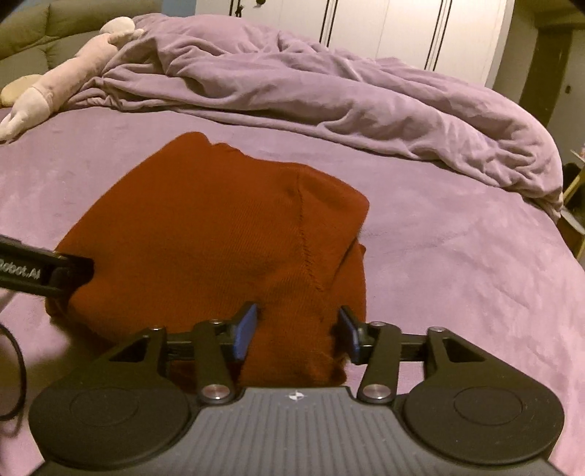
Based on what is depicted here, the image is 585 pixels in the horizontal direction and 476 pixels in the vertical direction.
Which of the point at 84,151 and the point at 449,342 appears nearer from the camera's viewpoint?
the point at 449,342

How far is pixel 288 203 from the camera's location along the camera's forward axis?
21.5cm

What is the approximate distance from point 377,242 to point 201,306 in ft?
0.654

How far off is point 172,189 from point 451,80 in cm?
69.8

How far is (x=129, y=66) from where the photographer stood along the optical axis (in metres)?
0.539

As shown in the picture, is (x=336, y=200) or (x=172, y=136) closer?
(x=336, y=200)

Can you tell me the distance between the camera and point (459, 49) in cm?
131.2

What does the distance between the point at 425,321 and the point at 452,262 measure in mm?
99

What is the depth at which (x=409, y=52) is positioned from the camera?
1.490 metres

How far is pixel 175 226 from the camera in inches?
6.46

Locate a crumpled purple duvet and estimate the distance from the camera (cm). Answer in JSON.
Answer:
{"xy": [329, 91], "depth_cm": 45.8}

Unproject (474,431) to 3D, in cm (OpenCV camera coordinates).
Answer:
(3.6, 3.7, 3.7)

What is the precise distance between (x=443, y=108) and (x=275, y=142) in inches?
15.72

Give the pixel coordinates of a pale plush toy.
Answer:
(65,80)

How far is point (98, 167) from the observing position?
31.7 centimetres

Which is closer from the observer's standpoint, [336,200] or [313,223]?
[313,223]

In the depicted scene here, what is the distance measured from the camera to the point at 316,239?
7.18 inches

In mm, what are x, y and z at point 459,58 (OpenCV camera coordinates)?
(1172, -1356, 1358)

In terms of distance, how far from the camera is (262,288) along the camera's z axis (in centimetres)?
13.7
